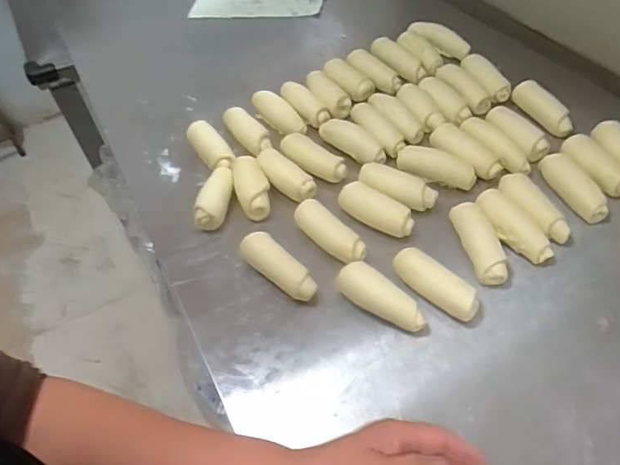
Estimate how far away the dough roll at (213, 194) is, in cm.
61.0
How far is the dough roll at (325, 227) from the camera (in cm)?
55.7
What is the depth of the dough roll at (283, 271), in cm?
53.1
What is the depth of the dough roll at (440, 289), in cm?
50.2
